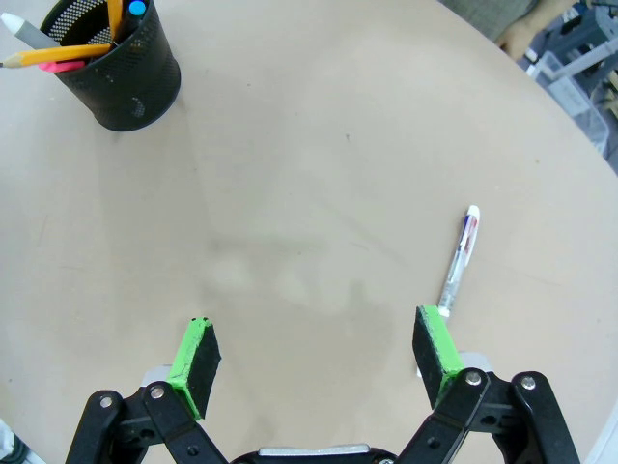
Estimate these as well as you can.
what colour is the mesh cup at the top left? The mesh cup is black.
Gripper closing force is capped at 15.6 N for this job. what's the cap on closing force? 15.6 N
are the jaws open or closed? Wide open
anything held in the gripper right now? No, there's nothing between the gripper's fingers.
Does the holder at (117, 72) lie farther from the camera than the table at (319, 174)? Return a boolean. False
What's the z-distance of the point at (183, 232) from the camera? No need to be exact. Depth: 0.24 meters.
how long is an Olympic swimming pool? 50 metres
